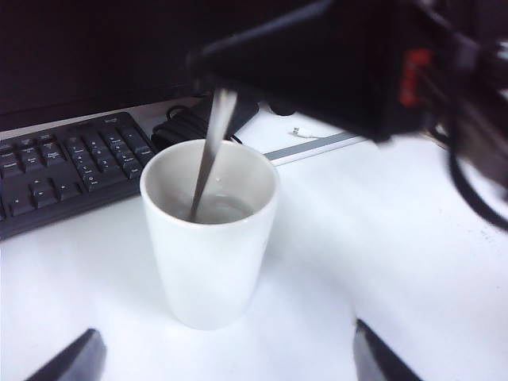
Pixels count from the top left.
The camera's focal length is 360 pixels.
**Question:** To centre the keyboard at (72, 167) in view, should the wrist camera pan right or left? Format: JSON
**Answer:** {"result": "left"}

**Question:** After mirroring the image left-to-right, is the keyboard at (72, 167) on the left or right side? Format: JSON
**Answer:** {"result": "right"}

